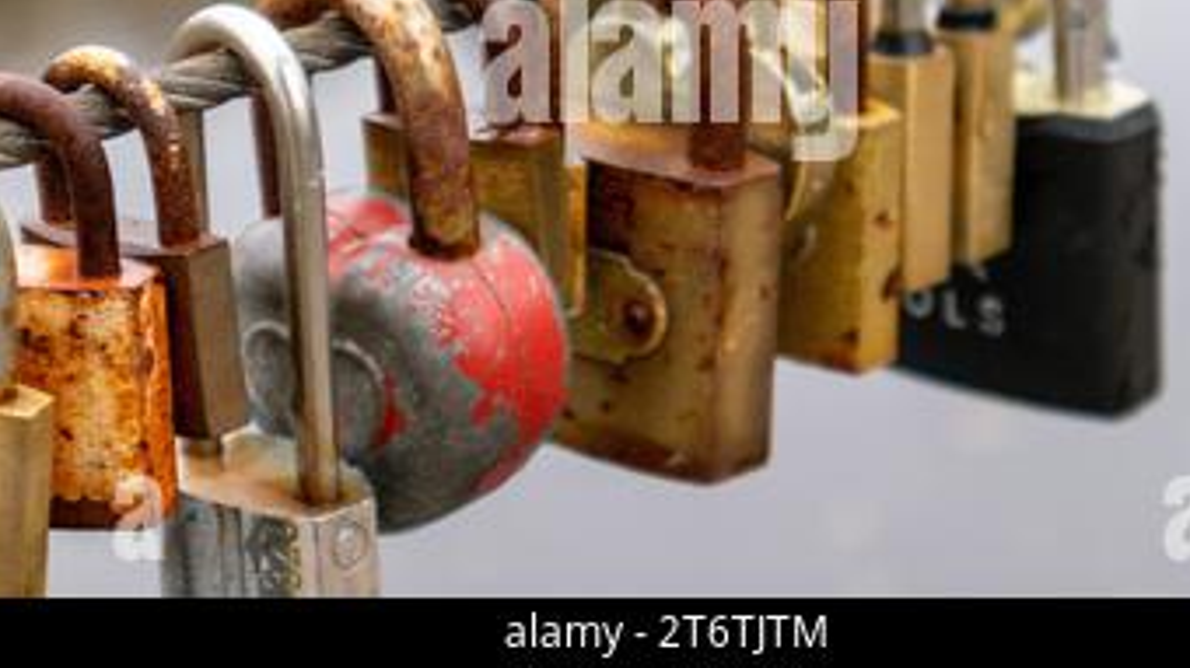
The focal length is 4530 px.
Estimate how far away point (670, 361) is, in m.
0.544
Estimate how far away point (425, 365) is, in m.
0.501
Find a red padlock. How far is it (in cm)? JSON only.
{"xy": [407, 278], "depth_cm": 50.1}
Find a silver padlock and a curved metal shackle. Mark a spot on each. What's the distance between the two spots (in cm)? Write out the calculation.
Silver padlock: pixel (260, 473), depth ≈ 50.4 cm
Curved metal shackle: pixel (295, 222), depth ≈ 48.6 cm
Difference across the image ≈ 2.9 cm
Depth difference = 50.4 - 48.6 = 1.8 cm
Total distance = √(difference across the image² + depth difference²) = √(2.9² + 1.8²) = 3.4 cm
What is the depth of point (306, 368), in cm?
49.1
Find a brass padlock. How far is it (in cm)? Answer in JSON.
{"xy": [670, 236], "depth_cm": 53.4}
